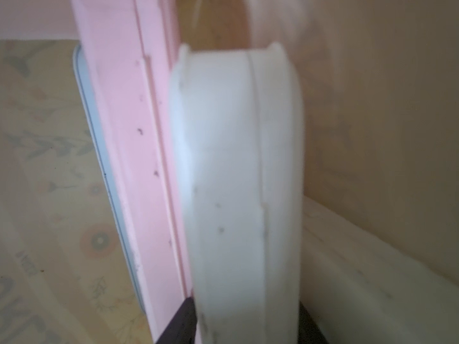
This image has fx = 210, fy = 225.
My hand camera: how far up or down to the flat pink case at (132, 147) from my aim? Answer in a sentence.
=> Go 6.6 cm up.
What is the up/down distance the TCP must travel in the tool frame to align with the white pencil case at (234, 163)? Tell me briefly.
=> 7.0 cm up in the tool frame.
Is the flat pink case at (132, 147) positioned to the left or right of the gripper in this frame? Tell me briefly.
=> Left, no doubt.
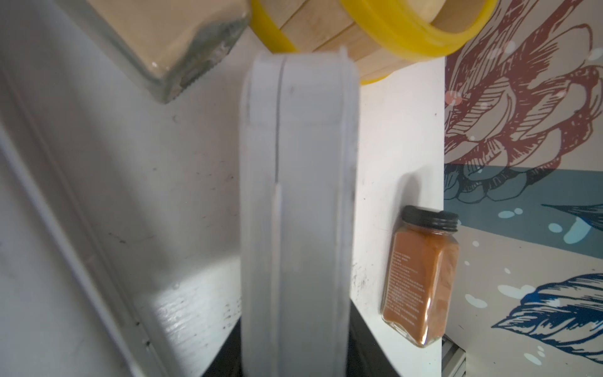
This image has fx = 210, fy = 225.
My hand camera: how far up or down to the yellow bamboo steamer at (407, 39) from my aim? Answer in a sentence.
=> Go 9.9 cm up.
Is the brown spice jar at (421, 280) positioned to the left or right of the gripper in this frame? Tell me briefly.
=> Right, no doubt.
